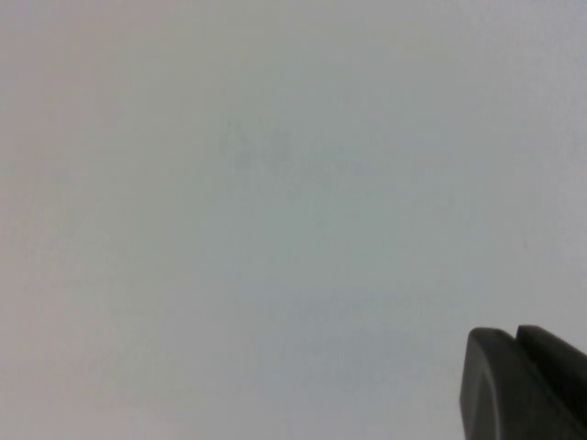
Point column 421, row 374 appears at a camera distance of 24 inches.
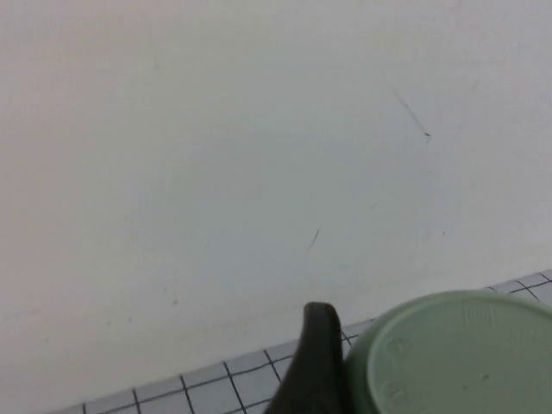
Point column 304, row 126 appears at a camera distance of 18 inches.
